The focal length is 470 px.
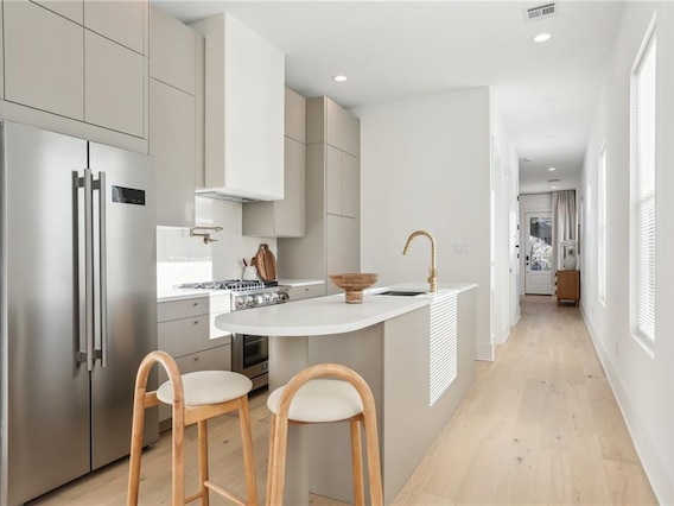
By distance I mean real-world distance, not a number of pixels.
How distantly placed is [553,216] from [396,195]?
8385 mm

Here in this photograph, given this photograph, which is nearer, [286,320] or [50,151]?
[286,320]

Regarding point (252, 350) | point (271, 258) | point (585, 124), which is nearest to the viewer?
point (252, 350)

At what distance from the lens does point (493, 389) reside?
12.7 feet

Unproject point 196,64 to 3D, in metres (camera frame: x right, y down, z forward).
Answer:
(-1.01, -1.35, 3.38)

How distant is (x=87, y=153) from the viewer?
2.28 m

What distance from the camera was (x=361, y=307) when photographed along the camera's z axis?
2.20 m

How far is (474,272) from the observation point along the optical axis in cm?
492

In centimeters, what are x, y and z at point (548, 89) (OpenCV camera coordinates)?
(220, -169, 497)

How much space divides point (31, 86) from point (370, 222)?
3.82 metres

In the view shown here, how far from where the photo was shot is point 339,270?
5.08 meters

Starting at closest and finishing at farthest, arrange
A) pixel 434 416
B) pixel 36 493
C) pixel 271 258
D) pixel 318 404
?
1. pixel 318 404
2. pixel 36 493
3. pixel 434 416
4. pixel 271 258

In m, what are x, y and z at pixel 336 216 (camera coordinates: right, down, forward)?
(-0.01, -0.38, 5.01)

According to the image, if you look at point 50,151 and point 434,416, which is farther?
point 434,416

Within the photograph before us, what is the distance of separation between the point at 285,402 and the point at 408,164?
4.28m

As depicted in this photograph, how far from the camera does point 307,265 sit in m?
4.80

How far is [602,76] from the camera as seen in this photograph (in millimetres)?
4579

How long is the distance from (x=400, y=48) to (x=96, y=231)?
2.82 m

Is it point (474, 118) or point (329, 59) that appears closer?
point (329, 59)

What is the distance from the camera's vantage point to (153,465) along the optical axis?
2.46m

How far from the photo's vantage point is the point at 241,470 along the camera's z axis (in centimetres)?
237

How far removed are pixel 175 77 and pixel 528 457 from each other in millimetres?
3184

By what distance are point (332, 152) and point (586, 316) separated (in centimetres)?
508
